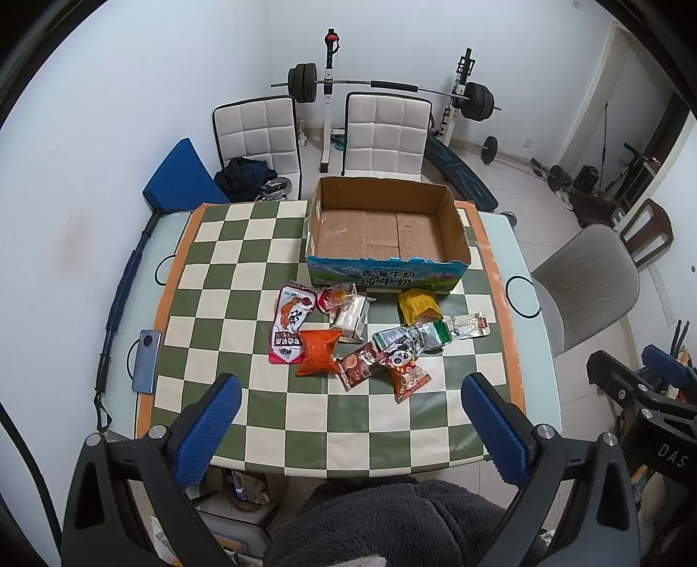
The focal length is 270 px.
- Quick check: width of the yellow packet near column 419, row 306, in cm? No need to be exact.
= 8
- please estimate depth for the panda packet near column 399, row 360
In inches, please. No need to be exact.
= 19
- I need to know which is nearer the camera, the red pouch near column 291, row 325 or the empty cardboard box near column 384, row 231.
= red pouch
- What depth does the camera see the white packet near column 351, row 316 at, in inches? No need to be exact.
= 21
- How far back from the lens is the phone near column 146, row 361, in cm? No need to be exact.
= 48
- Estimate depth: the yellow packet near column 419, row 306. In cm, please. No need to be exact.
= 55
